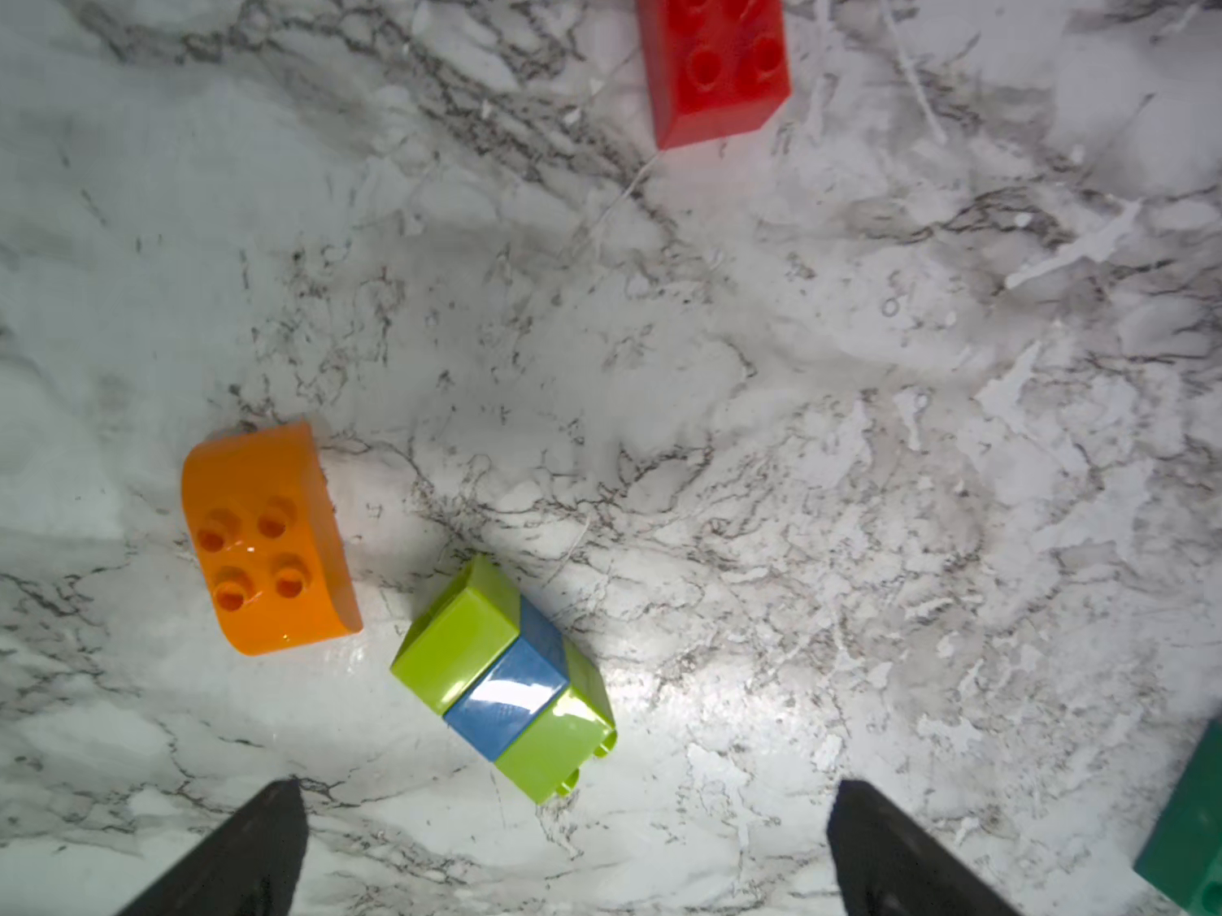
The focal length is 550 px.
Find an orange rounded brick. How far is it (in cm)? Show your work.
Location: (266, 541)
Edge pixels: (239, 435), (293, 647)
Apparent size = sqrt((293 - 239)**2 + (647 - 435)**2) = 219 px
Physical size ~ 5.8 cm
Depth = focal length * physical size / apparent size = 550 * 5.8 / 219 = 14.6 cm
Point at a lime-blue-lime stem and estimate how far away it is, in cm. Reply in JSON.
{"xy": [502, 679], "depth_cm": 14.3}
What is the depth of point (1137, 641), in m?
0.195
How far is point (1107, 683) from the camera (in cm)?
19.7
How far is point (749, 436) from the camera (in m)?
0.172
